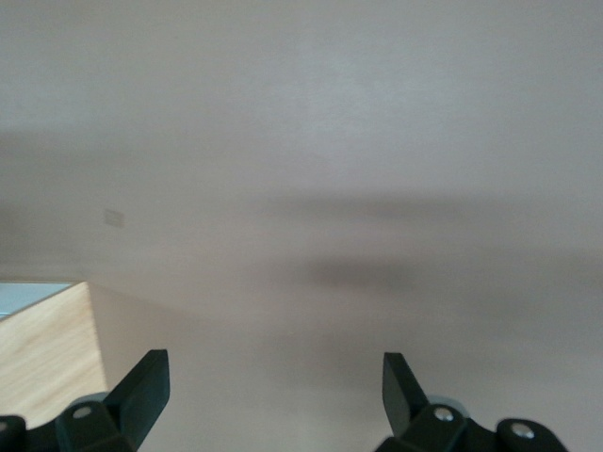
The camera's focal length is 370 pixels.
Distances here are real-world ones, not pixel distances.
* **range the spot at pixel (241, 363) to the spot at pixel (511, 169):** 450 mm
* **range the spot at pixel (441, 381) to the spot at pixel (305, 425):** 213 mm
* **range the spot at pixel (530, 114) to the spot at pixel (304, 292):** 349 mm
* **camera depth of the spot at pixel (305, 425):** 552 mm
